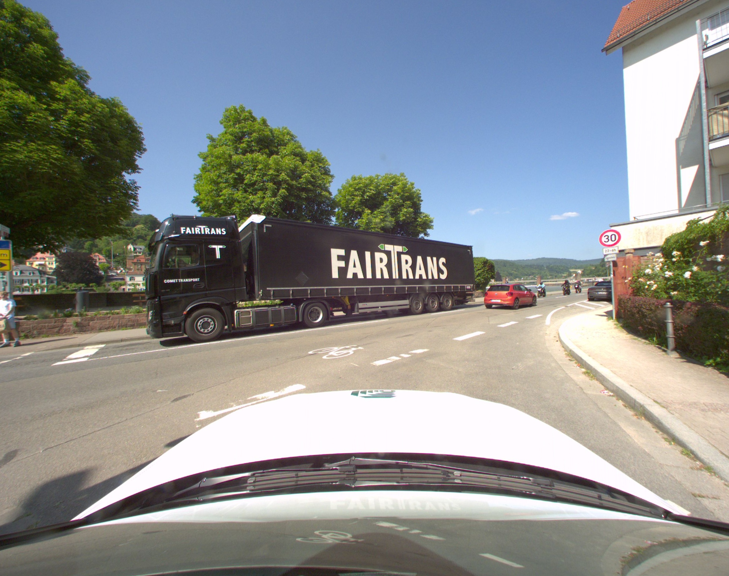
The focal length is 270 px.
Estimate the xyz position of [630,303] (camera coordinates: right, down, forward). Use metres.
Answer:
(6.19, 0.40, 6.48)

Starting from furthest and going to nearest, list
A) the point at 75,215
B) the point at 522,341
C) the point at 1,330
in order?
the point at 75,215 > the point at 1,330 > the point at 522,341

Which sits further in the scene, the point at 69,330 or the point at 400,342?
the point at 69,330

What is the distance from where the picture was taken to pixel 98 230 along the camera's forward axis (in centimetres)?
1386

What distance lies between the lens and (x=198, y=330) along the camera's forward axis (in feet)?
26.8

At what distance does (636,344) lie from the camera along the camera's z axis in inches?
218

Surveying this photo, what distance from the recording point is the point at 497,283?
15.5m

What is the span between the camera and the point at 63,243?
1645 centimetres

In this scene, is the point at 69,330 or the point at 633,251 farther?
the point at 69,330

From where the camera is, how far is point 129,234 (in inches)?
578

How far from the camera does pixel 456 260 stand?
16611mm

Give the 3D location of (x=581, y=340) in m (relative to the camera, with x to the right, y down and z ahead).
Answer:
(4.83, 1.23, 6.23)

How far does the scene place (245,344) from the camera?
746cm

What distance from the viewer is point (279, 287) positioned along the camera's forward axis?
9749 millimetres

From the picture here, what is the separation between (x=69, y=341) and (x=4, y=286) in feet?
11.2

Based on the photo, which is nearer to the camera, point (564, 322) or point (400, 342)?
point (400, 342)

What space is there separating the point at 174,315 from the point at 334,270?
18.3 ft

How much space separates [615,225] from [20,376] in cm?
1628

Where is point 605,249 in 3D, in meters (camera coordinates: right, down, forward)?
(8.04, -1.24, 9.28)

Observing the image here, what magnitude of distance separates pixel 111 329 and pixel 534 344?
1551 cm

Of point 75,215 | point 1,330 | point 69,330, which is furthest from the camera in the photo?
point 75,215

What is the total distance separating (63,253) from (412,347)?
72.7 feet

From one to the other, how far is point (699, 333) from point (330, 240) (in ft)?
32.7
